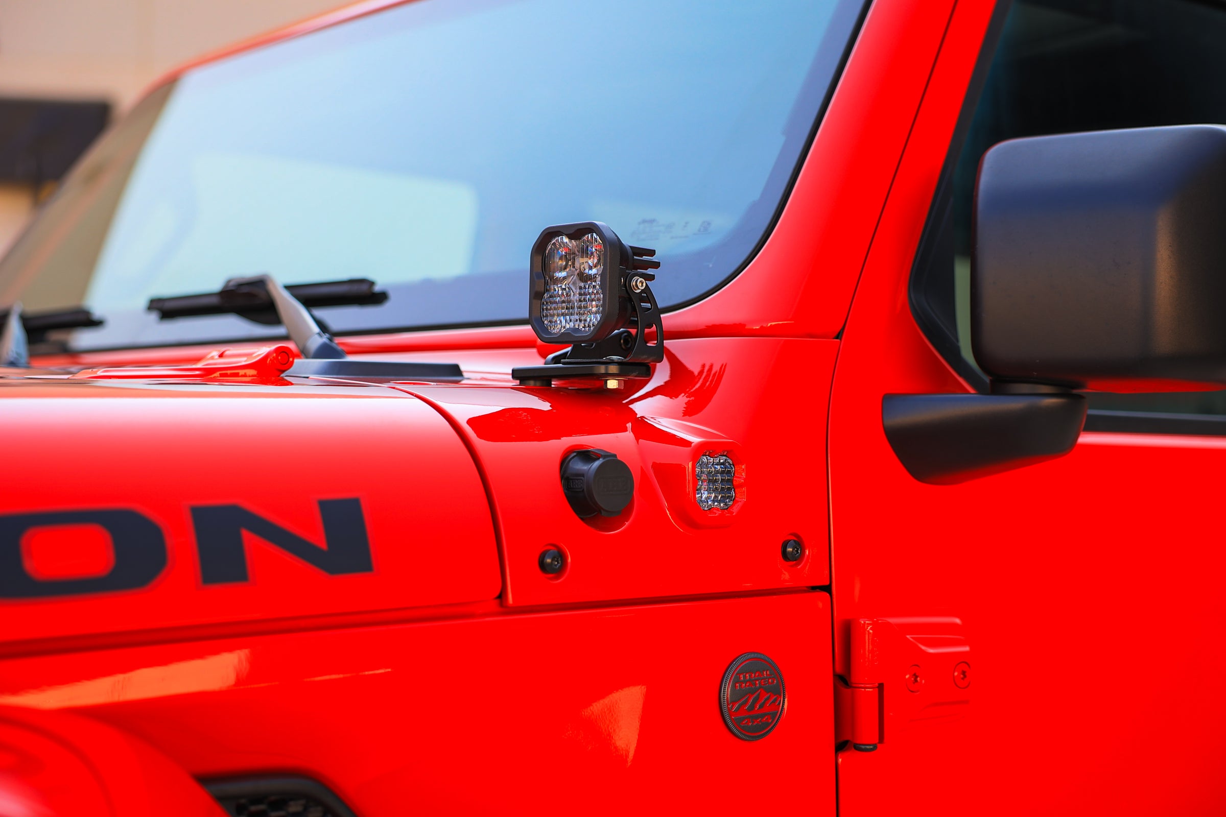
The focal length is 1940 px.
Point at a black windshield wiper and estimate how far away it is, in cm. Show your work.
Location: (310, 327)
Opposite edges: (151, 300), (463, 376)
Apparent size = sqrt((463 - 151)^2 + (376 - 300)^2) = 321 px
Physical size: about 27.6 cm
Depth = focal length * physical size / apparent size = 1940 * 27.6 / 321 = 166.8 cm
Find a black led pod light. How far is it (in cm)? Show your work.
Location: (591, 305)
Opposite edges: (578, 223), (611, 385)
Apparent size = sqrt((611 - 578)^2 + (385 - 223)^2) = 165 px
Physical size: about 11.9 cm
Depth = focal length * physical size / apparent size = 1940 * 11.9 / 165 = 139.9 cm
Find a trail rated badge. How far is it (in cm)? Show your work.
Location: (752, 696)
Opposite edges: (749, 739), (754, 653)
Apparent size = sqrt((754 - 749)^2 + (739 - 653)^2) = 86 px
Physical size: about 5.9 cm
Depth = focal length * physical size / apparent size = 1940 * 5.9 / 86 = 133.1 cm
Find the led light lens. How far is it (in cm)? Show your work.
Location: (573, 284)
Opposite edges: (568, 329), (580, 238)
Apparent size = sqrt((580 - 568)^2 + (329 - 238)^2) = 92 px
Physical size: about 6.6 cm
Depth = focal length * physical size / apparent size = 1940 * 6.6 / 92 = 139.2 cm
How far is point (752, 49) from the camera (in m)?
1.607
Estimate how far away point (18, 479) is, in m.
1.118
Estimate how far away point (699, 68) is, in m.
1.641
